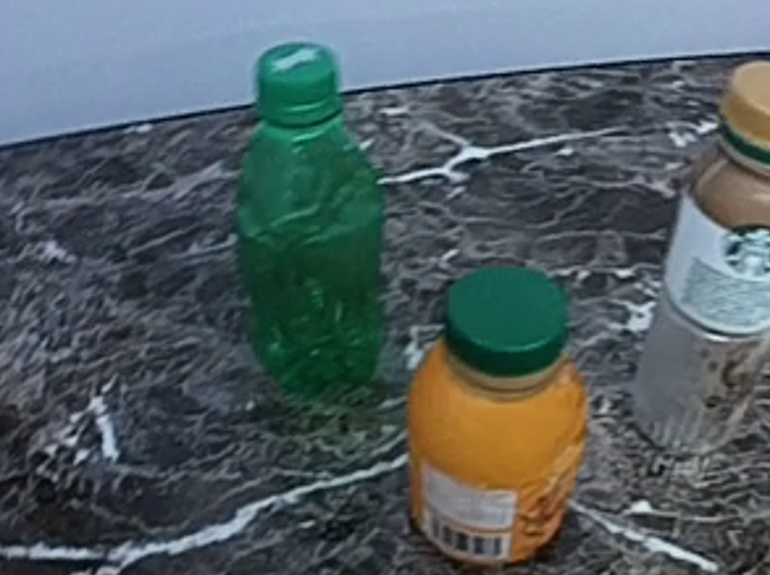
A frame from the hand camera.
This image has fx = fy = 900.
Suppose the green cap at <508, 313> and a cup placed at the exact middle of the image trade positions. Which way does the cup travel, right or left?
Right.
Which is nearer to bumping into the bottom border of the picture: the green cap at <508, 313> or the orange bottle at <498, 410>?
The orange bottle.
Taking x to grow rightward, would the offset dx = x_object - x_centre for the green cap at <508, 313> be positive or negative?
Positive.
